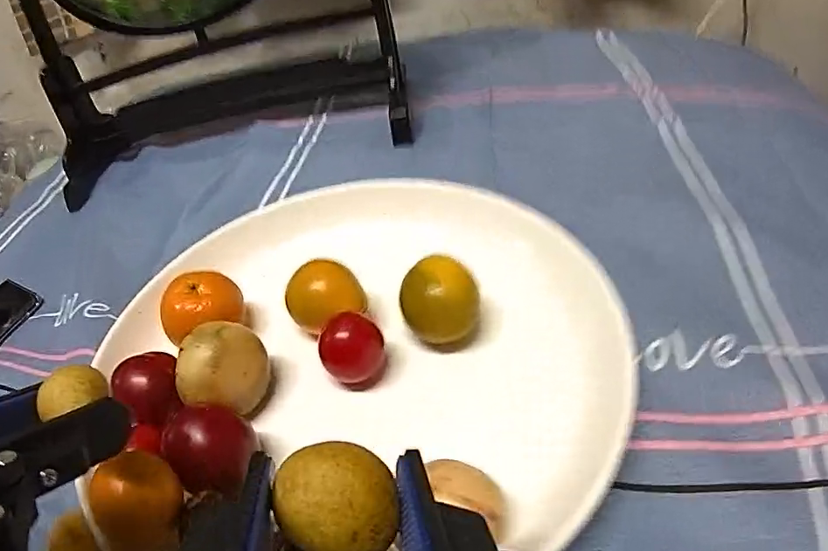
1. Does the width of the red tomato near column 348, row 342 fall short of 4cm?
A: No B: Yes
B
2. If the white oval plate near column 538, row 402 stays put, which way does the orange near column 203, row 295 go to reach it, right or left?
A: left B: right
B
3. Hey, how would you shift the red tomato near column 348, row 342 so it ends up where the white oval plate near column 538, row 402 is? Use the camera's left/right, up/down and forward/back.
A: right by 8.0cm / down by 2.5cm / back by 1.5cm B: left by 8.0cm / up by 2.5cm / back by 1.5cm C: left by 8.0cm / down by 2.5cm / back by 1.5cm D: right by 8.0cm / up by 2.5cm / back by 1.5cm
A
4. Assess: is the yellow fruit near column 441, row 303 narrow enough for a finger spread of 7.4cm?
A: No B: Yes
B
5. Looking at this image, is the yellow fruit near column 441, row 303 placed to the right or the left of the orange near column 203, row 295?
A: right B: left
A
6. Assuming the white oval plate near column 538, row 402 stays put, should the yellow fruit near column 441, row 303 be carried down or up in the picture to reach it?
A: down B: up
A
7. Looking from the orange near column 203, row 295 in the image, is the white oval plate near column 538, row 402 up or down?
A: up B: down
B
